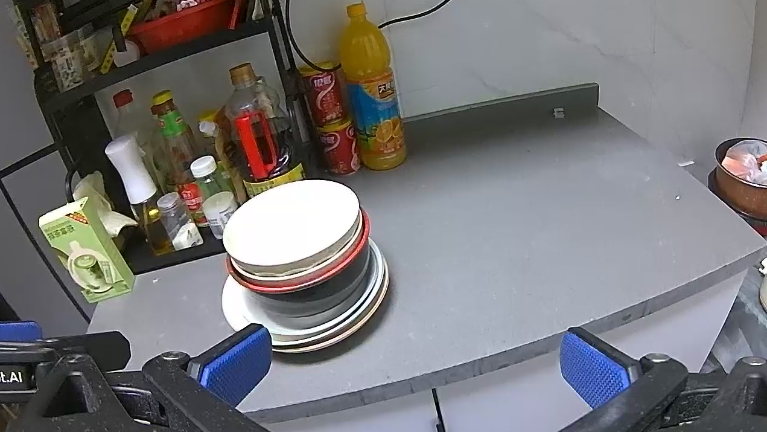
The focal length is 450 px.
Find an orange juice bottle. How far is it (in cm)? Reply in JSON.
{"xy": [366, 54], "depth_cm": 63.9}
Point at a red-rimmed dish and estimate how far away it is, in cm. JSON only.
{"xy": [326, 273], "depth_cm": 41.3}
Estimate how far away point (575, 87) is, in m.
0.826
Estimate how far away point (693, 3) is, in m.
0.773
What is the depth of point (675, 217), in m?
0.543
